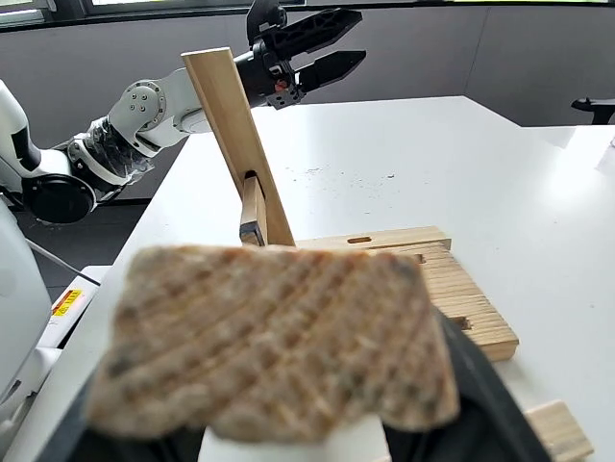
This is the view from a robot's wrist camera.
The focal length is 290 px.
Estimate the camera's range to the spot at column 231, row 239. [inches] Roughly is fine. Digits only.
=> 16
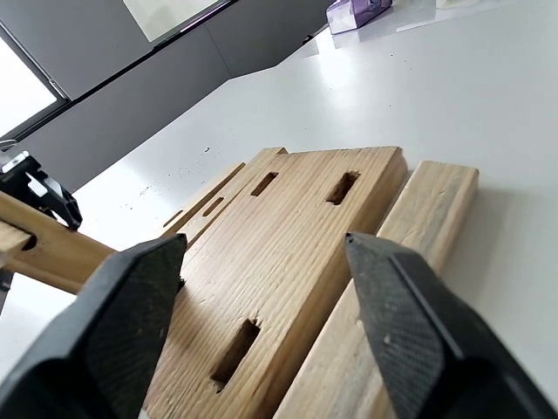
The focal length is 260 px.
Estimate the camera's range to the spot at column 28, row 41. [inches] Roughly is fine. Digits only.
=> 40
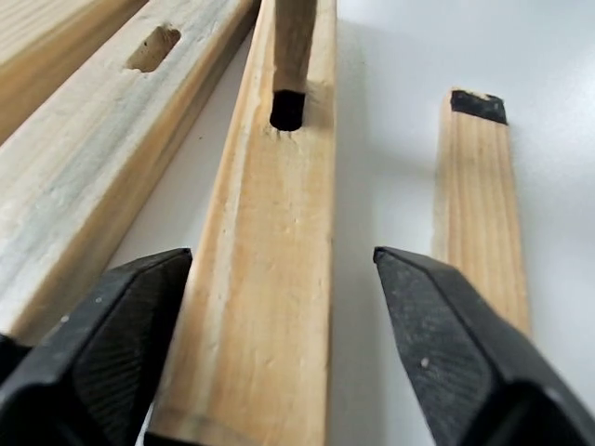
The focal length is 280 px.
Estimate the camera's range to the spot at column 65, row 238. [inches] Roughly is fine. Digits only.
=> 3
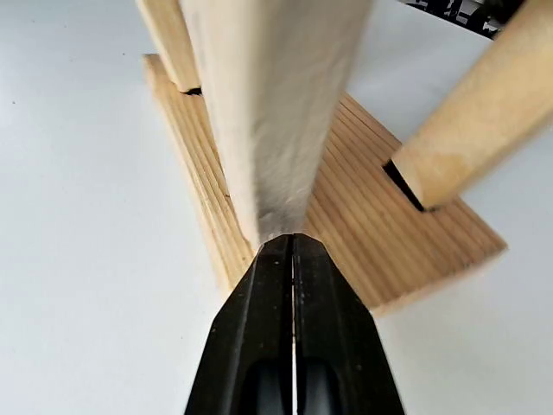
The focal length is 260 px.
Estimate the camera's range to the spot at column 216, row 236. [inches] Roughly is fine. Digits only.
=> 5
